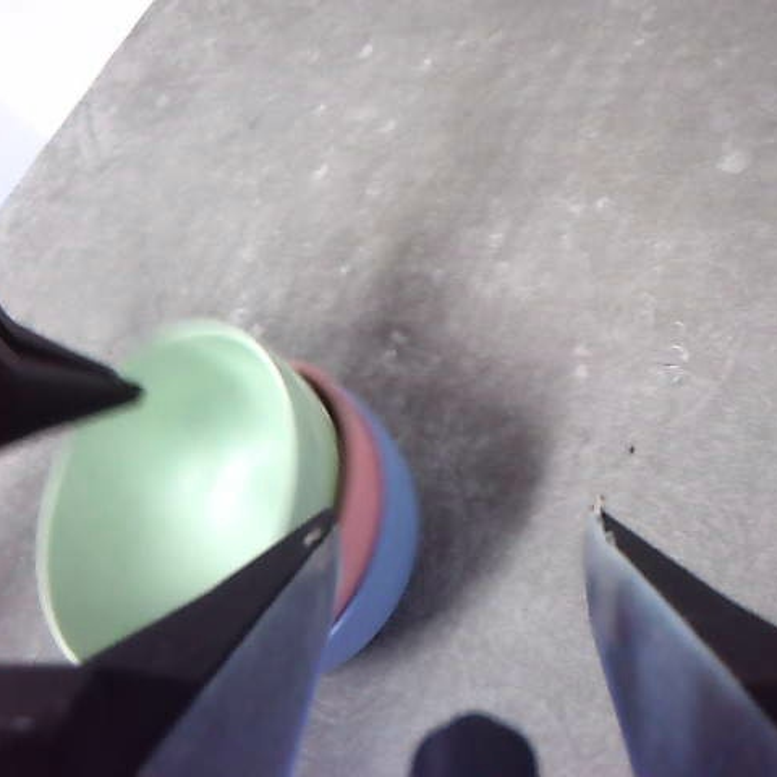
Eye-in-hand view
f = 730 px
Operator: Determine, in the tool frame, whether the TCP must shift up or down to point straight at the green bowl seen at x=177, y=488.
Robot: Move down.
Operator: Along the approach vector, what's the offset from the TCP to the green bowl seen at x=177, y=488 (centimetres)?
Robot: 18.6cm ahead.
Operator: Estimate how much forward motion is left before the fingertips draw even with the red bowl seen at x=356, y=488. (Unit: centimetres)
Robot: The red bowl seen at x=356, y=488 is 14.0cm ahead.
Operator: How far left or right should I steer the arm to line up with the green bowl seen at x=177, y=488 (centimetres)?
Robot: Close to 13.3cm to the left.
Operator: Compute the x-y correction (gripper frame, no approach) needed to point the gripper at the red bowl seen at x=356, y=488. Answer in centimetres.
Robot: Move the gripper 4.2cm to the left and 7.0cm down.
